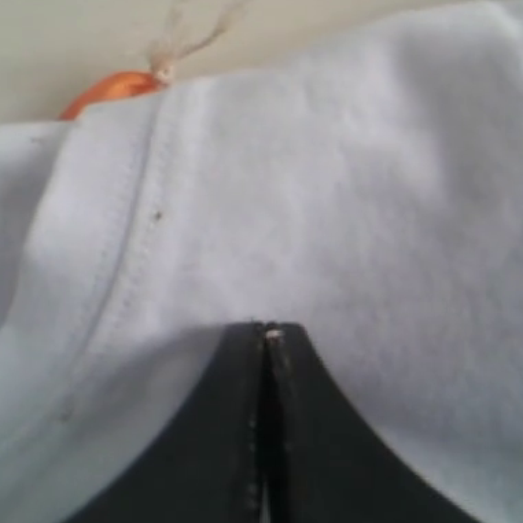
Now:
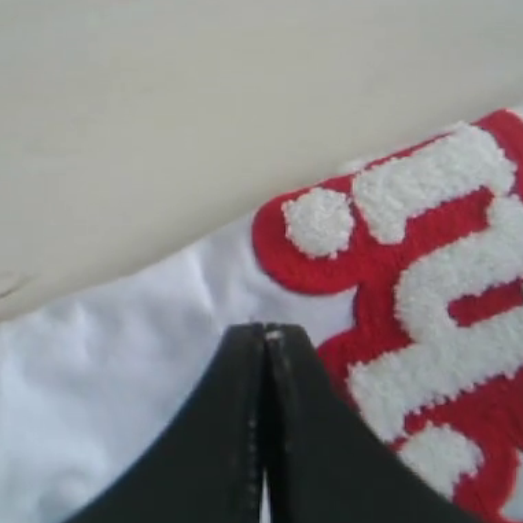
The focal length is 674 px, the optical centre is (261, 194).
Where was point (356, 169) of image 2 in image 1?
out of view
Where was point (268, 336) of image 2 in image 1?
on the gripper
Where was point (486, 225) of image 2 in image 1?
out of view
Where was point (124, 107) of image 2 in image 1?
out of view
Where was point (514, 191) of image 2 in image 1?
out of view
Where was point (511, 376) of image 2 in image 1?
out of view
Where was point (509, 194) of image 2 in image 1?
out of view
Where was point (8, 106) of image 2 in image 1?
out of view
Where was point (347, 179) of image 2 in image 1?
out of view
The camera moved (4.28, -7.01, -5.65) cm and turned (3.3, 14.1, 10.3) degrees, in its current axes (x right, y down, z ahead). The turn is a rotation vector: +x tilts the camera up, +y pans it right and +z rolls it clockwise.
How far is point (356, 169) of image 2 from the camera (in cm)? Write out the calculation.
Match in image 1: out of view, so can't triangulate
Estimated depth ≈ 22.8 cm
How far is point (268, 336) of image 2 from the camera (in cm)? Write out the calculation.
Match in image 1: it moves with the camera, so can't triangulate
Estimated depth ≈ 10.9 cm
